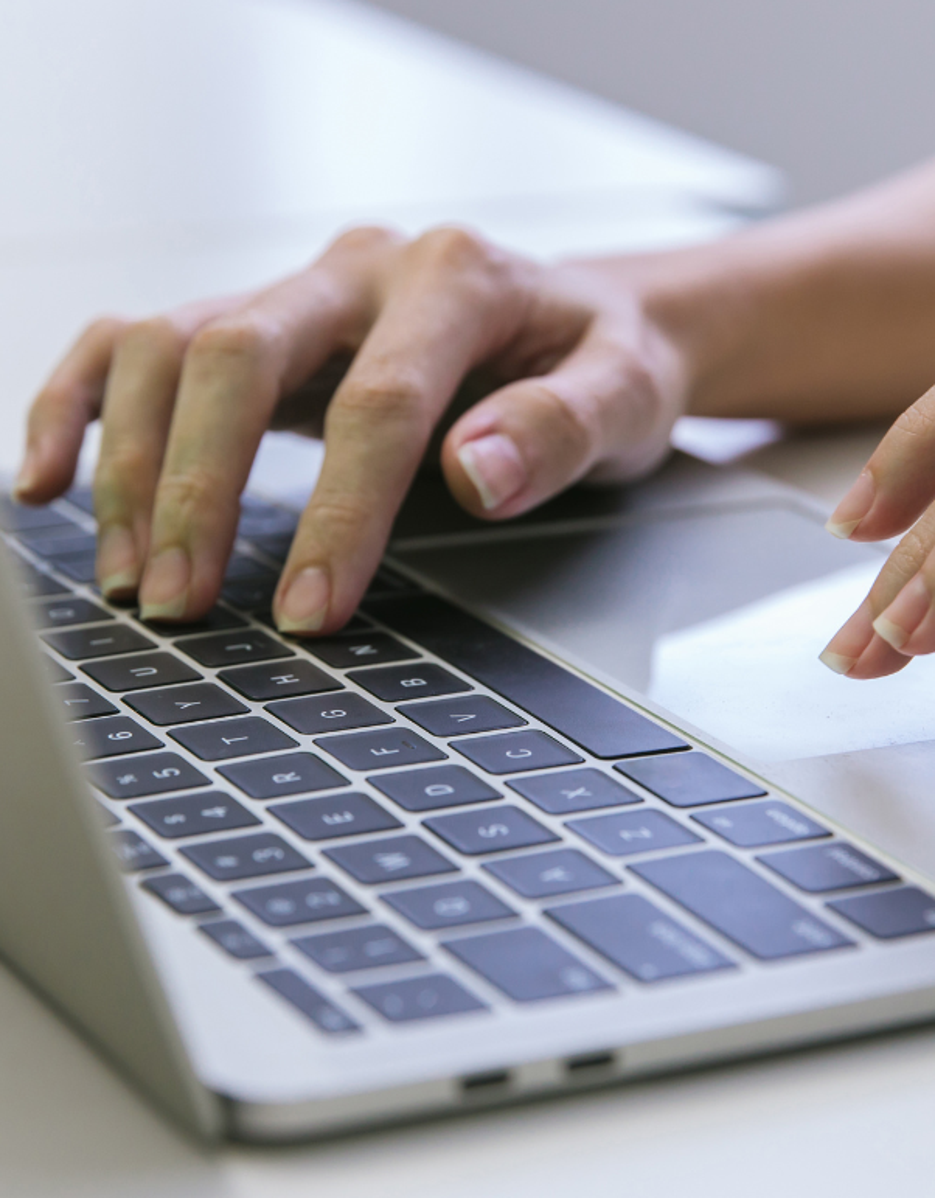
### The laptop key located at (740, 905): less than 20 cm from camera?
No.

### For this photo, is the point at (298, 822) or the point at (235, 620) closer to the camera?
The point at (298, 822).

### I want to know how far the black key located at (525, 676) is from the camera. Answer in centimetres.
Approx. 40.9 cm.

